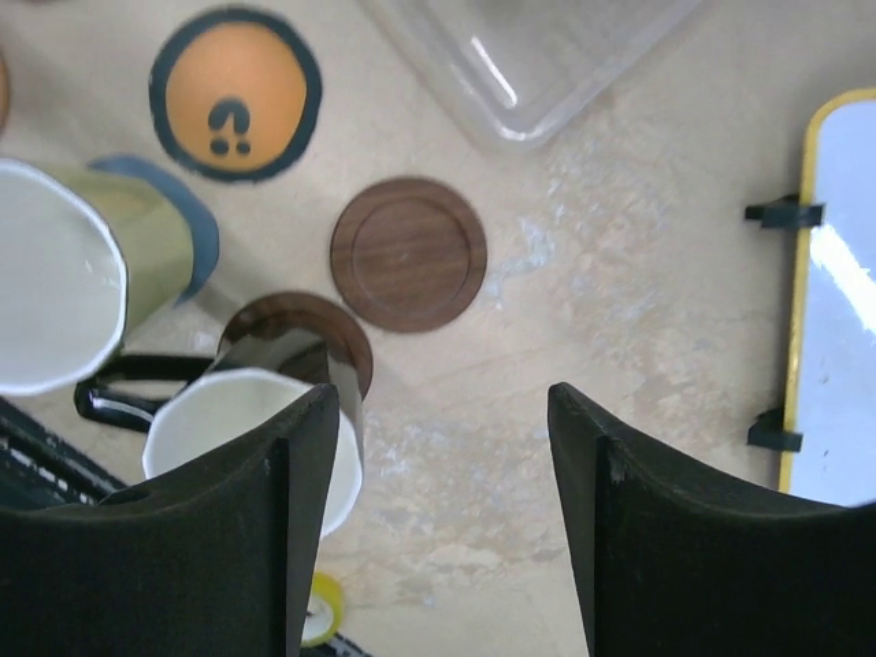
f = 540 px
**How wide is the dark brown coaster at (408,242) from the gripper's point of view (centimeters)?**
9.0 cm

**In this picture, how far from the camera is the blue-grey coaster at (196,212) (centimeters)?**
29.1 cm

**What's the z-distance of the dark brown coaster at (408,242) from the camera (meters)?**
0.308 m

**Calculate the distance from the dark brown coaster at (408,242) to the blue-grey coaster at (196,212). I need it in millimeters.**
117 mm

